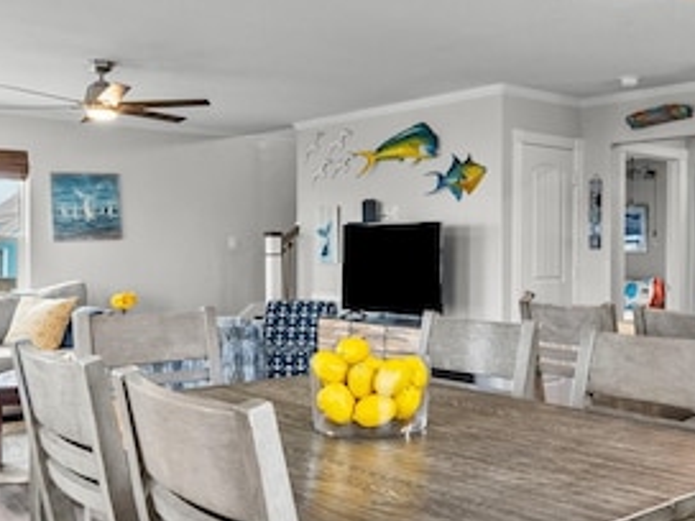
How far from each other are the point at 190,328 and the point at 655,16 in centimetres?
288

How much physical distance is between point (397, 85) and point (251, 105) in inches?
58.7

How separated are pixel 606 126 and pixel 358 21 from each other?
2.68 m

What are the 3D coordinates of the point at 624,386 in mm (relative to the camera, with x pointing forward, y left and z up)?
(1986, -652, -296)

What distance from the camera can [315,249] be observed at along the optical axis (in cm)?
774

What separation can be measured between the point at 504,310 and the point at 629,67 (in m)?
1.88

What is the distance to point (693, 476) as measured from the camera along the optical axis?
1.38 m

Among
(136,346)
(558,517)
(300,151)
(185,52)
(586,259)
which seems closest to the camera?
(558,517)

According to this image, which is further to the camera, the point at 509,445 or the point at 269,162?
the point at 269,162

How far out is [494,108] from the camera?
19.9 feet

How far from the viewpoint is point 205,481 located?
119cm

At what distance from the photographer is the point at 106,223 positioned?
26.6ft

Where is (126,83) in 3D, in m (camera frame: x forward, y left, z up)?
(6.24, 1.49, 1.22)

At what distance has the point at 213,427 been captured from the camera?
114 cm

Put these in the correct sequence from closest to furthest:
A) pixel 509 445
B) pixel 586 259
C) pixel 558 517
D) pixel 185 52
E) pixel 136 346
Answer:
pixel 558 517 → pixel 509 445 → pixel 136 346 → pixel 185 52 → pixel 586 259

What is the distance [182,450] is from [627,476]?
712 millimetres

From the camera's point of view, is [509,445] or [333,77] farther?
[333,77]

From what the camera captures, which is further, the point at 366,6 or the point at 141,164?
the point at 141,164

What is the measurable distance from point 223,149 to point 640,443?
763cm

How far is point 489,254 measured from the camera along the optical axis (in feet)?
20.3

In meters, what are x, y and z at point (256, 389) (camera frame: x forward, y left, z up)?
(2.25, 0.22, -0.33)

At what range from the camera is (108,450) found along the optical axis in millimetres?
1484

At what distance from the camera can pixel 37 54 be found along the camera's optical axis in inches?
213
